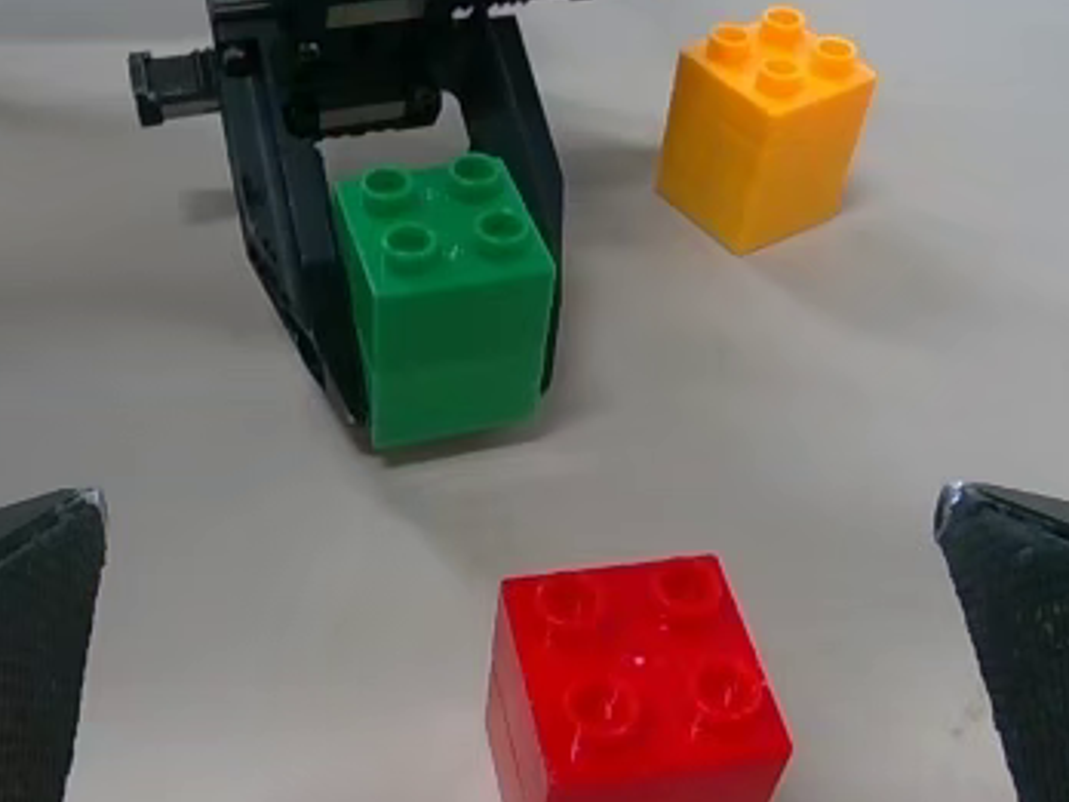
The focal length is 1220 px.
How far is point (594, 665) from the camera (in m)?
0.151
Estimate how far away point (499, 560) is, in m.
0.209
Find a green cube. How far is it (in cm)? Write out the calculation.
Position in the image: (446, 256)
Opposite edges: (434, 169), (474, 430)
Span in pixels = sqrt((474 - 434)**2 + (430 - 169)**2) = 264 px
True span ~ 4.6 cm
Depth = focal length * true span / span in pixels = 1220 * 4.6 / 264 = 21.3 cm
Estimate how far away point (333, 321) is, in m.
0.215
